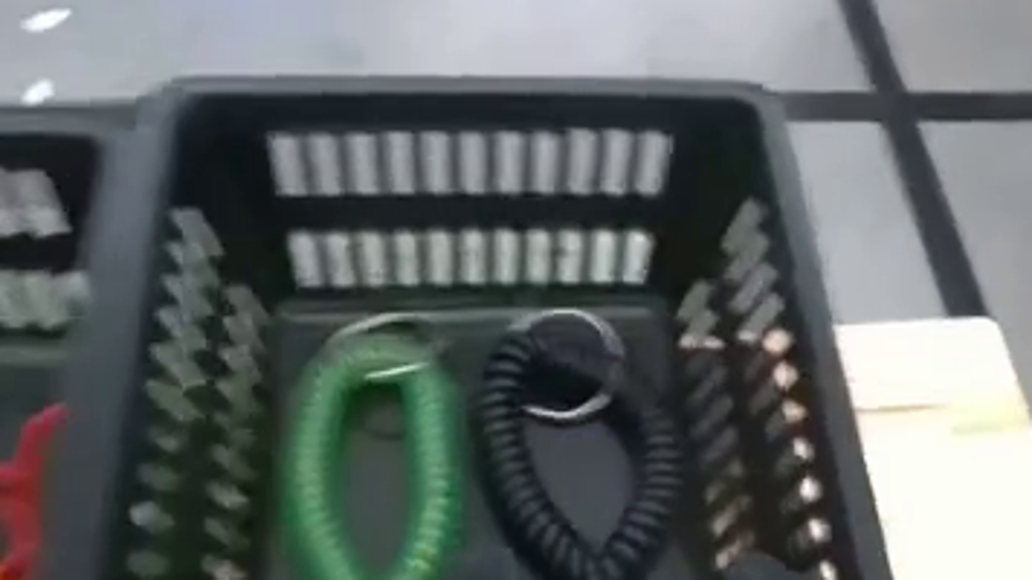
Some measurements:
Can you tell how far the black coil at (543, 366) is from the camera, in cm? approximately 19.2 cm
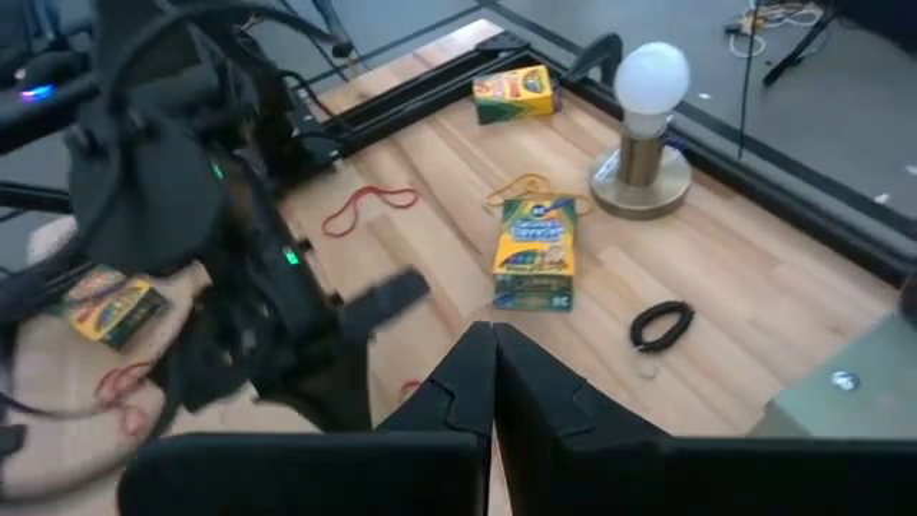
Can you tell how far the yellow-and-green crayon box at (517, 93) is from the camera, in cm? approximately 58.6 cm
